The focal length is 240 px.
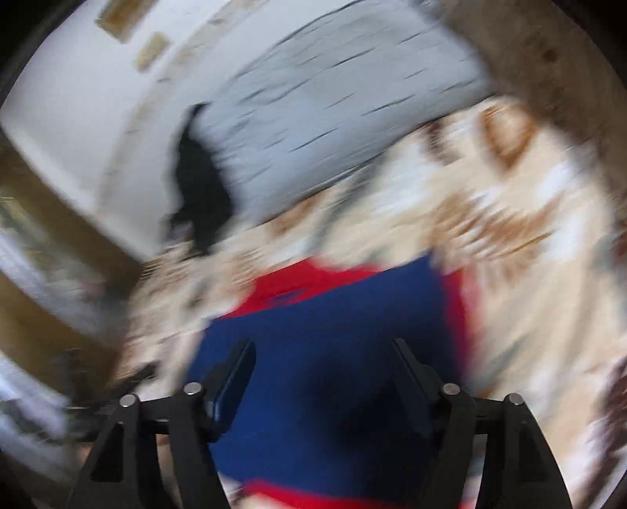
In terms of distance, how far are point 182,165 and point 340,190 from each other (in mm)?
599

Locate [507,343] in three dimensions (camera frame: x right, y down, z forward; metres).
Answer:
(0.138, 0.050, 0.128)

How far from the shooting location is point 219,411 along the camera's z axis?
0.223ft

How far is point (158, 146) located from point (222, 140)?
2.122ft

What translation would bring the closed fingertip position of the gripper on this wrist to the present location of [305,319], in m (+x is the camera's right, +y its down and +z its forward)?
(-0.015, 0.014, 0.133)

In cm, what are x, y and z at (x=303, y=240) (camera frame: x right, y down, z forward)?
(-2.3, -5.3, 36.7)

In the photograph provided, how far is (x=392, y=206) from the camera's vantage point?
0.284m

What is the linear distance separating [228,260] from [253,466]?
1.335ft

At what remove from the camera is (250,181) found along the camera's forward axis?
40.7cm

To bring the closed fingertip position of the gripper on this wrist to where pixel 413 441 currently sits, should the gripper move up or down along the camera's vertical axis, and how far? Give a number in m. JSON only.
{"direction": "down", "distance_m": 0.085}

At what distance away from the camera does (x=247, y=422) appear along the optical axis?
0.227m

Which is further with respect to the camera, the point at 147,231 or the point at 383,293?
the point at 147,231

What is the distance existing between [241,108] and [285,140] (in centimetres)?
14.4

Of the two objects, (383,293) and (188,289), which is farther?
(188,289)

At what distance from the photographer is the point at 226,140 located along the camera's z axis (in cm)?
41.4

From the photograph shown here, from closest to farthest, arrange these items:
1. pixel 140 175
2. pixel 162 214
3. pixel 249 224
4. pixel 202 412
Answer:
pixel 202 412
pixel 249 224
pixel 140 175
pixel 162 214

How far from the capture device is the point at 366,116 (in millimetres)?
307

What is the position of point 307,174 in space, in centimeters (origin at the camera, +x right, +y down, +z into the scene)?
(-1.7, -16.6, 37.3)

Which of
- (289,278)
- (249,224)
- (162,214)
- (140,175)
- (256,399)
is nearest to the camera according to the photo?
(256,399)

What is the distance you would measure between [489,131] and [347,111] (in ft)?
0.712

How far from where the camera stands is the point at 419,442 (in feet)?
0.423

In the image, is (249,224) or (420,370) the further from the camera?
(249,224)

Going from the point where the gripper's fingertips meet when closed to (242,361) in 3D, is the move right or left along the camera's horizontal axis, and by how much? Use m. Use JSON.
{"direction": "left", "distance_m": 0.034}

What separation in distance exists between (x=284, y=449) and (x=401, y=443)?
114 mm

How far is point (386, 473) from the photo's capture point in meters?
0.127

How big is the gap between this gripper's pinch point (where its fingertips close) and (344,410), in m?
0.097

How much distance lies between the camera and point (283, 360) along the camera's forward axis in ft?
0.816
